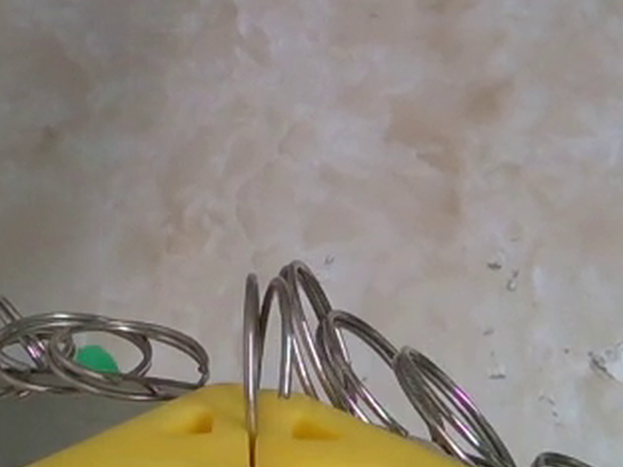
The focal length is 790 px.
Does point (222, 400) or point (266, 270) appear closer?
point (222, 400)

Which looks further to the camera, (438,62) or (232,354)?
(438,62)

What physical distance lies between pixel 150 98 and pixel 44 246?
92 millimetres

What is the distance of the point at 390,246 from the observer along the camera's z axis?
34.0cm

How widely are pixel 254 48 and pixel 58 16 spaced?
115 mm

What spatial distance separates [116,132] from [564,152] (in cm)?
20.9

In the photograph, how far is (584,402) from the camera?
1.001 ft

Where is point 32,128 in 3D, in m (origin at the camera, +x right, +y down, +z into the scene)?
(-0.139, -0.052, 0.379)

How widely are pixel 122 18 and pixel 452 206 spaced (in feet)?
0.676

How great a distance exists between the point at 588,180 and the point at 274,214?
138 millimetres

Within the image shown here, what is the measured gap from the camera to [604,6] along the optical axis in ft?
1.325

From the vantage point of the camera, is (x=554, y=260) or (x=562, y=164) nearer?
(x=554, y=260)

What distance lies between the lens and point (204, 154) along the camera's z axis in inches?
14.45

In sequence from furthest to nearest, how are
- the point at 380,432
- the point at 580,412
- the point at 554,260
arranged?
1. the point at 554,260
2. the point at 580,412
3. the point at 380,432

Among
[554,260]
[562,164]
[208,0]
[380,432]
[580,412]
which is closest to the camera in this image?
[380,432]

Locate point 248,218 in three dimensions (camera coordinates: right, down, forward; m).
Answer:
(-0.028, -0.007, 0.349)

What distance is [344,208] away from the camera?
35.0cm

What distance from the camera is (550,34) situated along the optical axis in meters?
0.396

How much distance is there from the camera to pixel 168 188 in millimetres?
359

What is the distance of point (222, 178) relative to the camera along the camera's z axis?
36.0 cm

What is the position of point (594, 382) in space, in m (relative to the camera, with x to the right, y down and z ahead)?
(0.105, 0.054, 0.309)

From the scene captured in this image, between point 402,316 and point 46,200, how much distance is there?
0.169 meters

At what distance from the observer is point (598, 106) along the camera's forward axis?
0.372 meters
